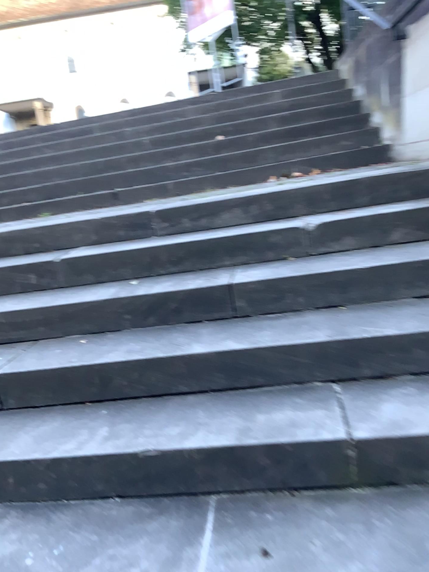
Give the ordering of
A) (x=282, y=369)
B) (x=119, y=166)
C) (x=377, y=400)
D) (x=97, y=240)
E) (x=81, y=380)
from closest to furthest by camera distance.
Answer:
(x=377, y=400), (x=282, y=369), (x=81, y=380), (x=97, y=240), (x=119, y=166)

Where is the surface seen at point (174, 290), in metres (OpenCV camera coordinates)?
(-0.16, 0.02, 1.94)

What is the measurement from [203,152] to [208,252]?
2.49m

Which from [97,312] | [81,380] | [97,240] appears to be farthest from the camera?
[97,240]

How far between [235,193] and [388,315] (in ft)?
3.94

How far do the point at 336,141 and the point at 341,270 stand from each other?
8.66 ft

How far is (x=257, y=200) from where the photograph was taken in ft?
8.11

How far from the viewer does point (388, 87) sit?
3.93m

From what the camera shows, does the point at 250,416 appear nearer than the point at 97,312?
Yes

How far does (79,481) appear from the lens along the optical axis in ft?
4.60

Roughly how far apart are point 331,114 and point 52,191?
271 cm

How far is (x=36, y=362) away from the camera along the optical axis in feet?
5.91

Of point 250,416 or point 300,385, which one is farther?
point 300,385

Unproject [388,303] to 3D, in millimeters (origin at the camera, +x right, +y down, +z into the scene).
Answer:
(643, 66, 1785)

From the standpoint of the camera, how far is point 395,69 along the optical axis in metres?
3.77

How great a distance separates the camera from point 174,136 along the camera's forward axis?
16.2 feet

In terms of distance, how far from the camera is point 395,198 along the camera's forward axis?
2.22m

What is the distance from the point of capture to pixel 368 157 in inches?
140

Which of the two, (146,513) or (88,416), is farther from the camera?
(88,416)

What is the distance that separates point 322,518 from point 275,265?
1075 mm

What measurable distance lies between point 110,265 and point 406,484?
5.09ft

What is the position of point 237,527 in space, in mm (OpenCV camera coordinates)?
(57, 610, 1226)

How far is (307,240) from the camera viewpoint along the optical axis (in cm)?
210
